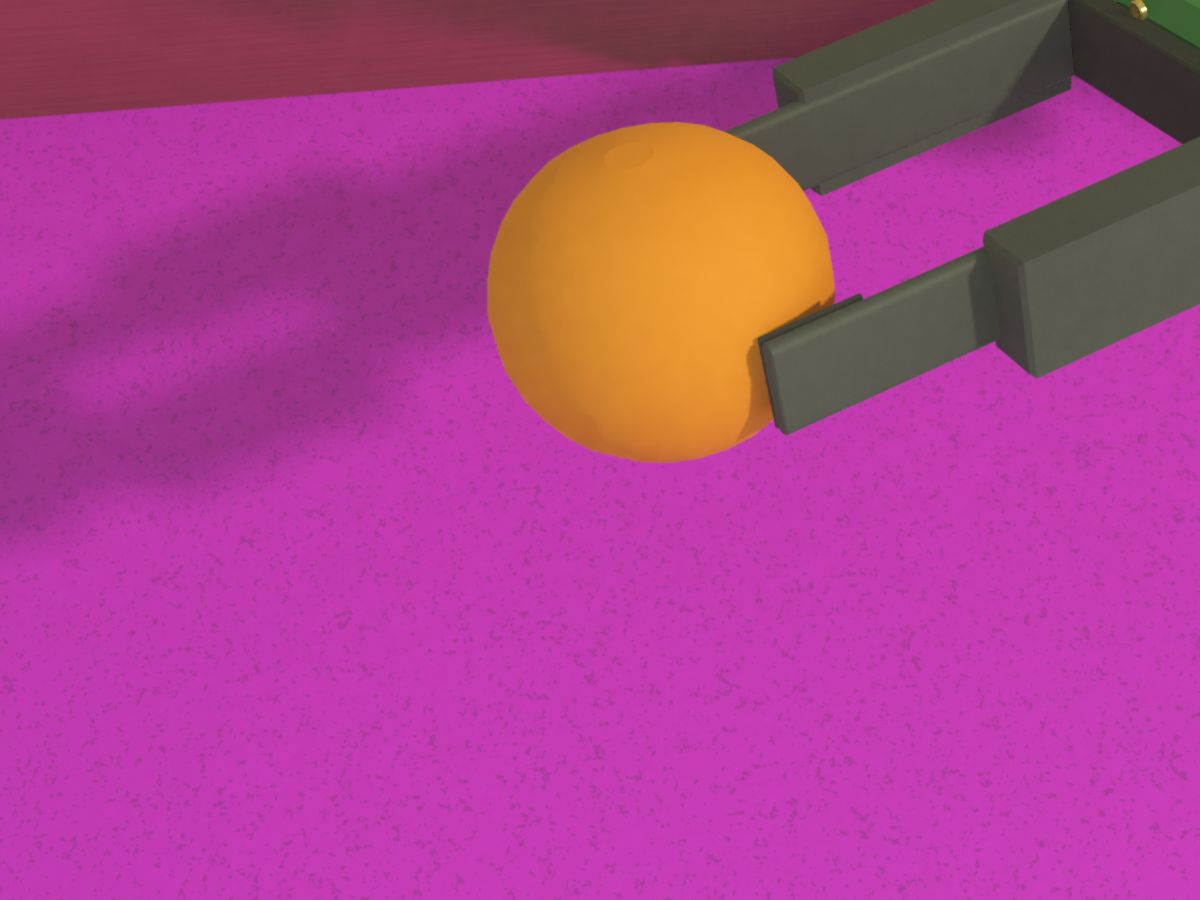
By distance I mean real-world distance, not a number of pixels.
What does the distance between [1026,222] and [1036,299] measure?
1.6cm

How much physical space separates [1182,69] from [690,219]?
0.12 metres

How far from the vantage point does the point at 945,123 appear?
0.51 m

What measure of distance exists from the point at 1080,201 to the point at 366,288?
0.36 meters

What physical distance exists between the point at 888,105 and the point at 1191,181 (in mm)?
89

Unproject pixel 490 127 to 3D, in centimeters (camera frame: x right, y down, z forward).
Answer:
(-3.9, -11.4, 78.6)

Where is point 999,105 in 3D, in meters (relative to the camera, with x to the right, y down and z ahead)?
(0.092, -0.079, 0.510)

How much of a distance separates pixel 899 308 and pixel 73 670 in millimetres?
351

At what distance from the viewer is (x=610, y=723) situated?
673 mm

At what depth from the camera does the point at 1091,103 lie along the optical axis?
78.9 centimetres

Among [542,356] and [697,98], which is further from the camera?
[697,98]

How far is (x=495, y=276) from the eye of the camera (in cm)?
44.1

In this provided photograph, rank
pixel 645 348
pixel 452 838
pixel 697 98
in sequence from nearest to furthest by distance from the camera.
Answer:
pixel 645 348
pixel 452 838
pixel 697 98

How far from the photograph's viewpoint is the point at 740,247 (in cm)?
42.1

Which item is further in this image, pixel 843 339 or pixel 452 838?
pixel 452 838

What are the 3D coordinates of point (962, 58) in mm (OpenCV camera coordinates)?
(82, -88, 499)

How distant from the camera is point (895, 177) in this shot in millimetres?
773

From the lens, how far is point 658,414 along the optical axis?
428mm

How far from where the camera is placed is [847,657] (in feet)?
2.24

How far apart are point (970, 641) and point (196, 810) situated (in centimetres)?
24.1

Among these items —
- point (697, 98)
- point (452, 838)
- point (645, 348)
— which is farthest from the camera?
point (697, 98)

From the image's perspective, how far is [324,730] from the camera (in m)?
0.67
